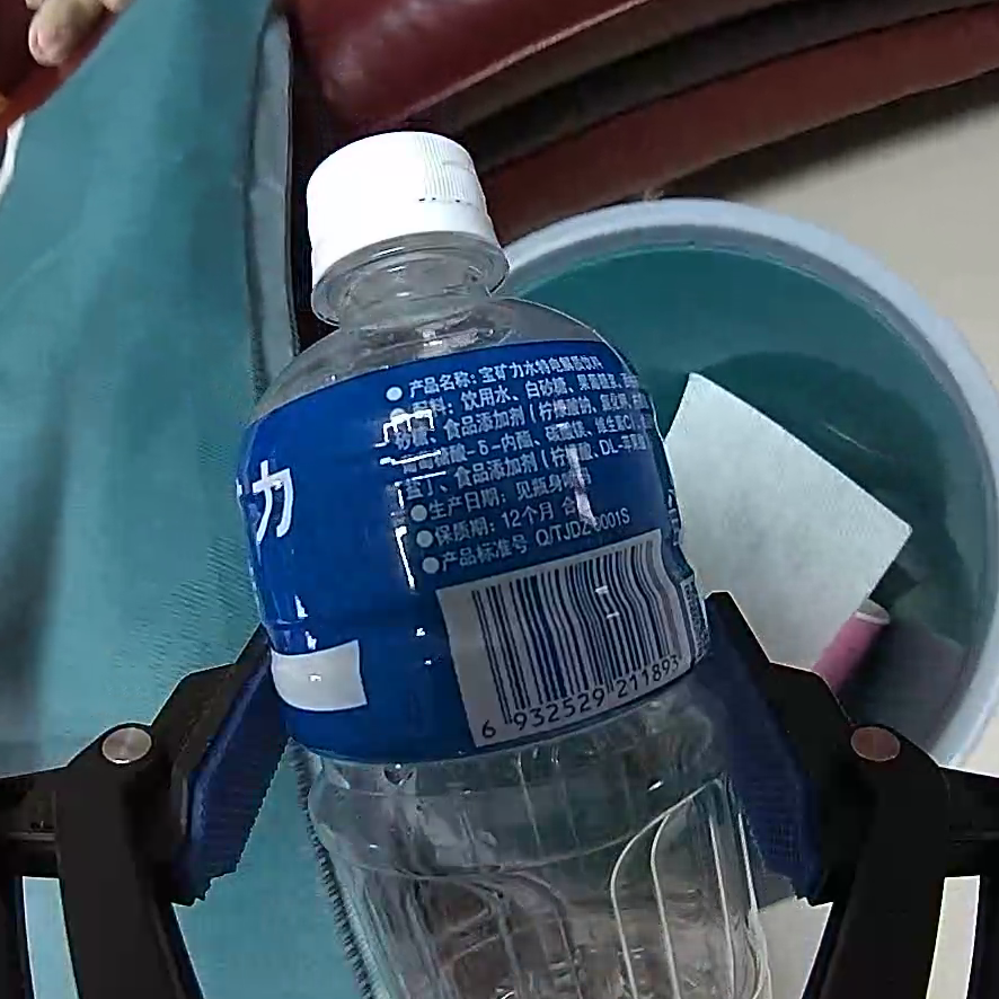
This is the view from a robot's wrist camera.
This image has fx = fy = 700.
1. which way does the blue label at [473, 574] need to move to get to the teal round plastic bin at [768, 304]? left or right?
Right.
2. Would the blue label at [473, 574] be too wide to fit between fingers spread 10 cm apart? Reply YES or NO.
NO.
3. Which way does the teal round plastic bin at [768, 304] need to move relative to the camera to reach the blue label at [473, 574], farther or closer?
Closer.
